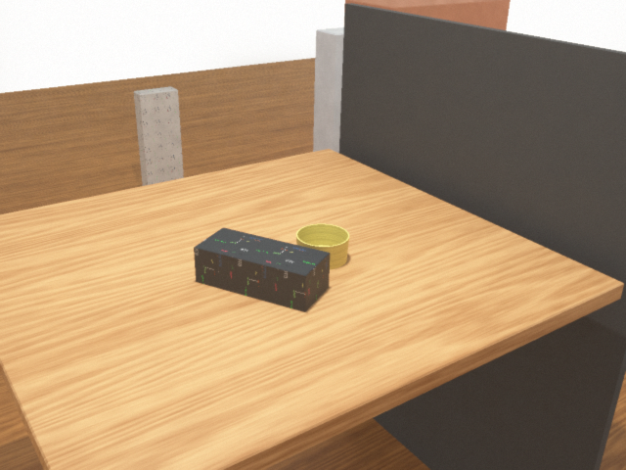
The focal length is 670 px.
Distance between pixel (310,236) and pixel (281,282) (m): 0.188
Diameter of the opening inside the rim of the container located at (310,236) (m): 0.081
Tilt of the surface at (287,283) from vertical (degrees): 0
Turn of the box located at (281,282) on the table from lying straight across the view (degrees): 26
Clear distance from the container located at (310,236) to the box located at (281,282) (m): 0.039
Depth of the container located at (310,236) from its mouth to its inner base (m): 0.037
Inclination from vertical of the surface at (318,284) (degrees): 0
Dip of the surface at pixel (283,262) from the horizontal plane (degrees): 0
